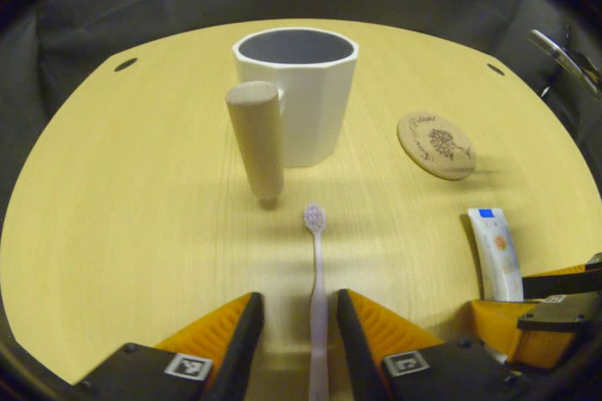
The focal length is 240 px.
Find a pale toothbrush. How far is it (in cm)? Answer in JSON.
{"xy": [317, 307], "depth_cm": 14.5}
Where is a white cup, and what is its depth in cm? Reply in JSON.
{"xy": [303, 94], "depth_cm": 13.1}
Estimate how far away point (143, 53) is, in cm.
39.4
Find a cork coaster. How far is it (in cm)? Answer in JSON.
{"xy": [437, 146], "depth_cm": 21.3}
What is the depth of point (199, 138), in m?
0.227
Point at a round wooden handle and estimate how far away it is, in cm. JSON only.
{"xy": [256, 139], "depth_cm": 10.8}
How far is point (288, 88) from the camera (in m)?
0.126
